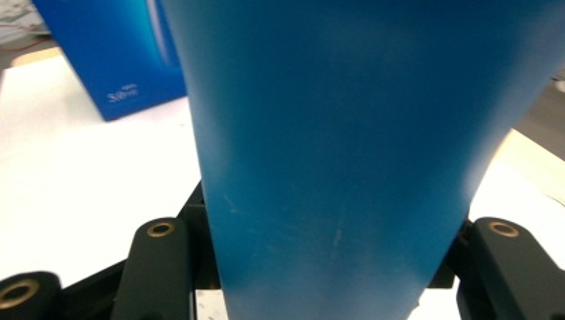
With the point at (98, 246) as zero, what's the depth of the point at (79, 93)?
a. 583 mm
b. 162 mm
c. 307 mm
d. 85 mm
b. 162 mm

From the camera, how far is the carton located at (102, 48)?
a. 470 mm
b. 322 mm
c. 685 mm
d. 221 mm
b. 322 mm

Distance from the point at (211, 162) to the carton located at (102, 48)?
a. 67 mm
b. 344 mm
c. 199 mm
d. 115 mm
b. 344 mm

